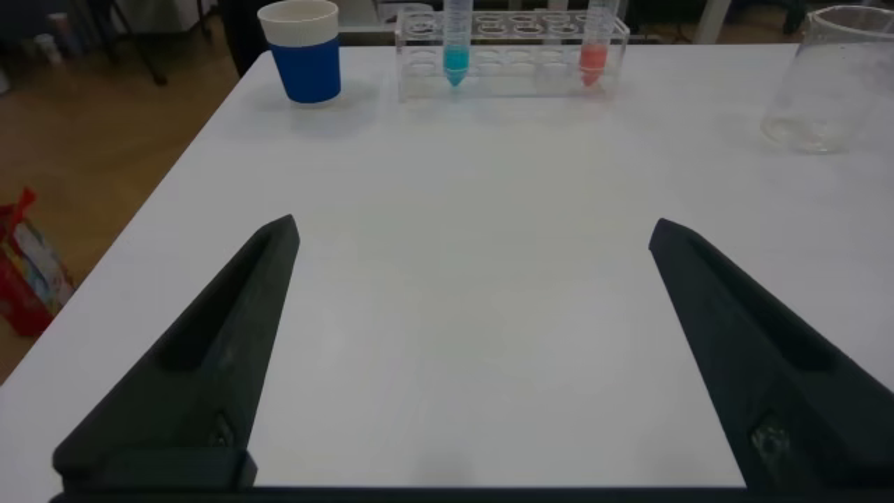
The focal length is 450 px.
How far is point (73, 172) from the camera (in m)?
1.70
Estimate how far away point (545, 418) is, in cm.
23.4
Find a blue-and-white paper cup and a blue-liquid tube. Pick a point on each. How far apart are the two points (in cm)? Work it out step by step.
Blue-and-white paper cup: at (314, 57), depth: about 44.4 cm
Blue-liquid tube: at (457, 63), depth: about 47.5 cm
Difference in the image plane: about 14.2 cm
Depth difference = 47.5 - 44.4 = 3.1 cm
Distance = sqrt(difference in the image plane^2 + depth difference^2) = sqrt(14.2^2 + 3.1^2) = 14.5 cm
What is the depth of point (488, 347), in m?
0.27
